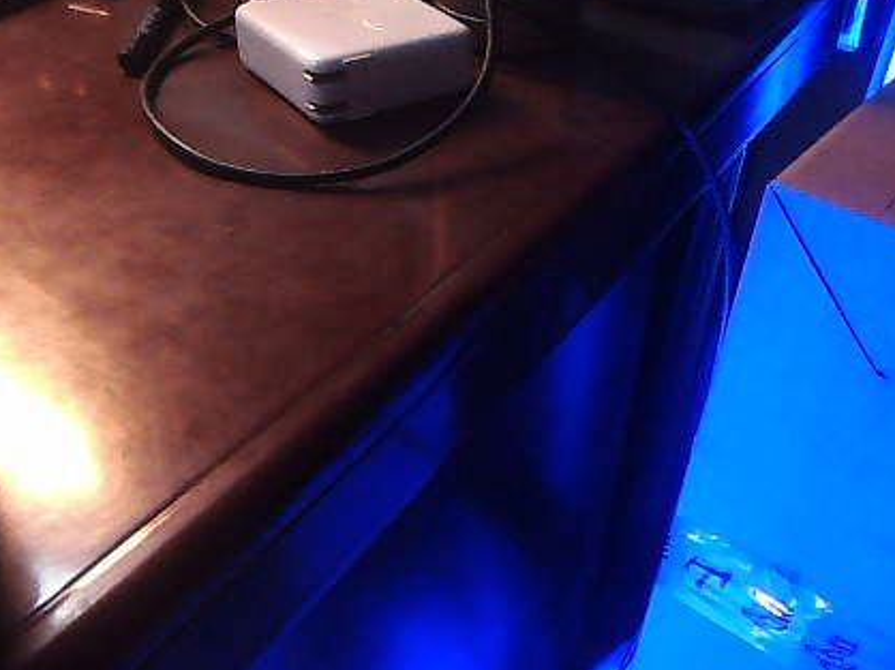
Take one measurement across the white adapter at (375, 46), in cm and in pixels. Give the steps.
True size ≈ 9.9 cm
Endpoints: (249, 69), (470, 30)
Apparent size = √((470 - 249)² + (69 - 30)²) = 224 px
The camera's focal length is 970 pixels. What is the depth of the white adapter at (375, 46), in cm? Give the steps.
Distance = focal length · true size / apparent size = 970 · 9.9 / 224 = 42.9 cm
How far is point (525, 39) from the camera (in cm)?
46.9
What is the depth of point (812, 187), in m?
0.32
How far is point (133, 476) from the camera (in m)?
0.25
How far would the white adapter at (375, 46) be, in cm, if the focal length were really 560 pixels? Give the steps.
Distance = focal length · true size / apparent size = 560 · 9.9 / 224 = 24.8 cm
